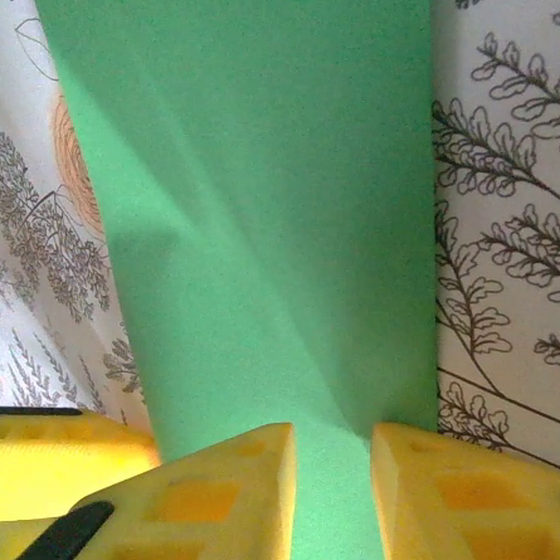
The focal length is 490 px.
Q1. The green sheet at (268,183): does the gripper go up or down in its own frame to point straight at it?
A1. up

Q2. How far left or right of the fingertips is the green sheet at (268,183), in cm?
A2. left 1.2 cm

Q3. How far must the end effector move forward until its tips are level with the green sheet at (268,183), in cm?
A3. 1.4 cm

